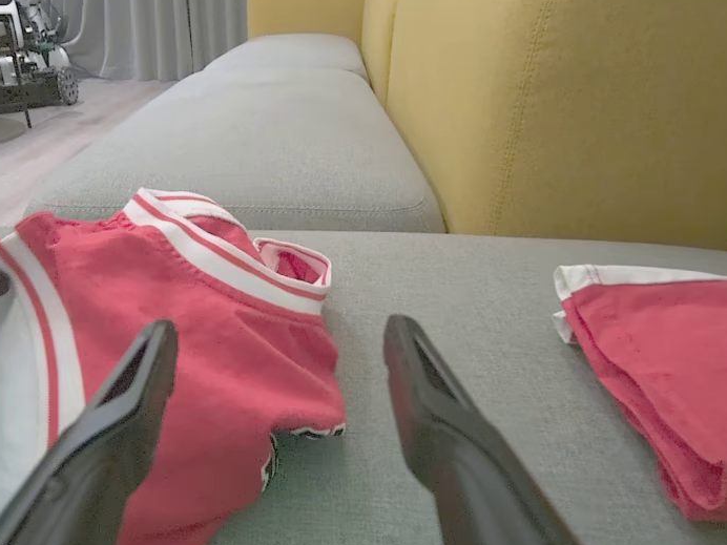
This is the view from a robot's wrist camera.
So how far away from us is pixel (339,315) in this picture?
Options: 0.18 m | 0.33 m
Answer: 0.33 m
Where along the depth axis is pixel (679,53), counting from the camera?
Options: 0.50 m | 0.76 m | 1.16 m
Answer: 0.50 m
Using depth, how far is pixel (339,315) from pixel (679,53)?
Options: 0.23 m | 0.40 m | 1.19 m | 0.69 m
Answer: 0.40 m
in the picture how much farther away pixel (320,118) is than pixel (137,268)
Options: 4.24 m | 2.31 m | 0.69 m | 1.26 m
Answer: 0.69 m
